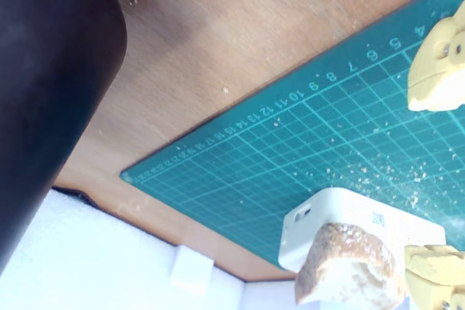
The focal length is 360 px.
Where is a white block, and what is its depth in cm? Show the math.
Location: (192, 269)
Endpoints: (186, 291), (196, 252)
Span in the image = sqrt((196 - 186)^2 + (291 - 252)^2) = 40 px
True span: about 6.6 cm
Distance = focal length * true span / span in the image = 360 * 6.6 / 40 = 59.4 cm
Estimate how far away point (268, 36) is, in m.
0.231
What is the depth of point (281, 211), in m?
0.416
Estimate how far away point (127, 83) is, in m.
0.303
